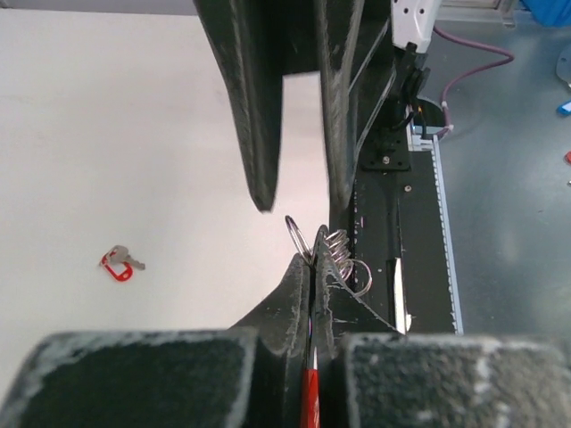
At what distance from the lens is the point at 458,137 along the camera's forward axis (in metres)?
0.570

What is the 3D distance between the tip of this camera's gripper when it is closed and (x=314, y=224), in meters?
0.372

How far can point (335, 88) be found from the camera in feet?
0.394

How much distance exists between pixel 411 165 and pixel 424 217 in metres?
0.085

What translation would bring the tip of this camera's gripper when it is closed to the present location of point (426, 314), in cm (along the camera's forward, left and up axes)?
(29.8, -15.9, -10.2)

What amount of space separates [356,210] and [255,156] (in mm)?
407

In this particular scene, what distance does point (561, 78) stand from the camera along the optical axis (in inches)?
24.19

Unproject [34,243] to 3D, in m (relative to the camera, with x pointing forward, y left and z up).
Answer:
(0.532, 0.330, -0.039)

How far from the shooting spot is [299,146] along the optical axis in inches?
22.96

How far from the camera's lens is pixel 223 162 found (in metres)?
0.576

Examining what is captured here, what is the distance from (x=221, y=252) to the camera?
509mm

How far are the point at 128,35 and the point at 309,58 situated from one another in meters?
0.672

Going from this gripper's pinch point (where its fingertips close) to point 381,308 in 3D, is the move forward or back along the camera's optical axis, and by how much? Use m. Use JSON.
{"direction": "forward", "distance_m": 0.309}

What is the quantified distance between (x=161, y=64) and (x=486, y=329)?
2.128 feet

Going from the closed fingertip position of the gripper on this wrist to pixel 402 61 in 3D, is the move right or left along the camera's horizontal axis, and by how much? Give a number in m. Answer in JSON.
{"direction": "right", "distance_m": 0.130}

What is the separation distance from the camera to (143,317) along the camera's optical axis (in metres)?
0.476

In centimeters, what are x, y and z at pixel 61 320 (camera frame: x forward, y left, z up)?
(48.1, 26.8, -12.8)

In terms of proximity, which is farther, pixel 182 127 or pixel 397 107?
pixel 182 127

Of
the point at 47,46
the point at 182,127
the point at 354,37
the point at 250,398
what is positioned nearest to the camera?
the point at 250,398

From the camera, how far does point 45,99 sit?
654mm

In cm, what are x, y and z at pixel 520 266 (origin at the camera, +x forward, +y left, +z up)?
(46.8, -30.3, -6.7)

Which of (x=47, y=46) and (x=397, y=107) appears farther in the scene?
(x=47, y=46)

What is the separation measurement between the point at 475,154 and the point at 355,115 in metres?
0.487

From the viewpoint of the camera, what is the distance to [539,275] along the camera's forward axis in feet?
1.510

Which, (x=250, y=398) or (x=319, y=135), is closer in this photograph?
(x=250, y=398)

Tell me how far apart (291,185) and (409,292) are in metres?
0.219

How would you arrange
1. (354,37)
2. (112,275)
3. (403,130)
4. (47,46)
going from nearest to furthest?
(354,37)
(112,275)
(403,130)
(47,46)
